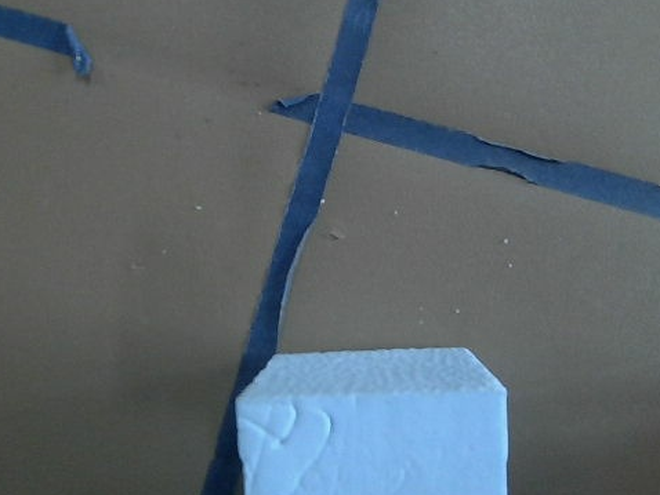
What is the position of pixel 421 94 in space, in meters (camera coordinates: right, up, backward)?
(0.029, 0.048, -0.199)

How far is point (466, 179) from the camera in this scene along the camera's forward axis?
198mm

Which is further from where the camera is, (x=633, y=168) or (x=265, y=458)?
(x=633, y=168)

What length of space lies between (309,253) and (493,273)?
57 millimetres

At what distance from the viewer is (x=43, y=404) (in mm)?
205

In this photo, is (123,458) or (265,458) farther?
(123,458)

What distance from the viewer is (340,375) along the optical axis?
16.2 centimetres

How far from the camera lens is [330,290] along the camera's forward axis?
0.20m

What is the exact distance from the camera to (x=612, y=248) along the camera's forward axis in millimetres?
195

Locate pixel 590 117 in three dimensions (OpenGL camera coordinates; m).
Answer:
(0.080, 0.040, -0.196)

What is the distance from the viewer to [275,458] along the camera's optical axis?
0.455 ft

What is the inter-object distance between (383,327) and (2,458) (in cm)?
12.9

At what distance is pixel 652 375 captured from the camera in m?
0.19

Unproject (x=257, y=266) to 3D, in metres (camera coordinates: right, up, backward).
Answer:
(-0.023, -0.006, -0.202)

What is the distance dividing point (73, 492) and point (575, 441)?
0.517ft

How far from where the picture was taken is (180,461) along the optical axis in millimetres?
202

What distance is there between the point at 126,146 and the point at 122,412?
0.09 metres

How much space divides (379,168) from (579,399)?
3.70 inches

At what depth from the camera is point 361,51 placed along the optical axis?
0.659 feet

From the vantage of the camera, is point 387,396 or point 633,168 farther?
point 633,168

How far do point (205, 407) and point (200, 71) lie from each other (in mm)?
107
